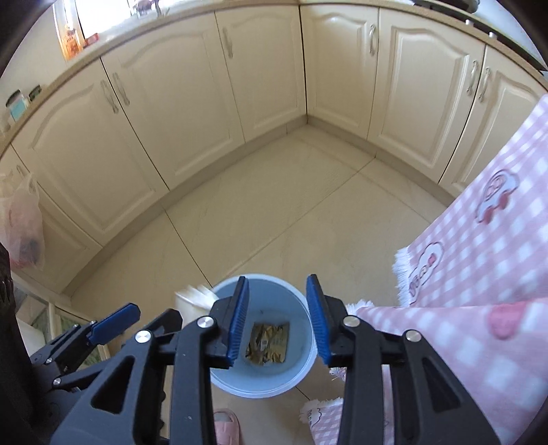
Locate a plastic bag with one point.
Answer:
[21,222]

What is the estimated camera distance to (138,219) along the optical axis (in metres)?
0.805

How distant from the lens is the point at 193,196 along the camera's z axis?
36.01 inches

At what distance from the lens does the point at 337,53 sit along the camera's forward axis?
66.1 centimetres

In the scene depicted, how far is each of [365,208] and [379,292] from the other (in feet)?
1.112

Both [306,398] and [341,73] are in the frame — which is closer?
[306,398]

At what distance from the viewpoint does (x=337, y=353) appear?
2.45 inches

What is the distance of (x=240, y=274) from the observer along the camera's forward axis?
0.691m

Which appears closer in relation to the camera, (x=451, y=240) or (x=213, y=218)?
(x=451, y=240)

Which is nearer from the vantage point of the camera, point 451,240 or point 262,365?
point 451,240

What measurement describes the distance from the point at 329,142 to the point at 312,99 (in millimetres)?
268

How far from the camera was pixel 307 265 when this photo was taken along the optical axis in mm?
683

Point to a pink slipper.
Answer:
(226, 424)

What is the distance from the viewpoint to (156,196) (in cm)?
80.6

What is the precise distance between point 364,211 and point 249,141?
0.638m

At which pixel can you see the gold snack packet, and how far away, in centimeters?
(269,344), 51.1 centimeters

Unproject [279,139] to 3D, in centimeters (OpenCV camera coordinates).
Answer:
(1.9, -49.5, 109.2)

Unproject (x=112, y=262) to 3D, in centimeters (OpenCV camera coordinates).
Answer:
(-77.4, 15.6, 76.6)

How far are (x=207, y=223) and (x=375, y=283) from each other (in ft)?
2.185

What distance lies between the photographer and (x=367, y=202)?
0.802 metres
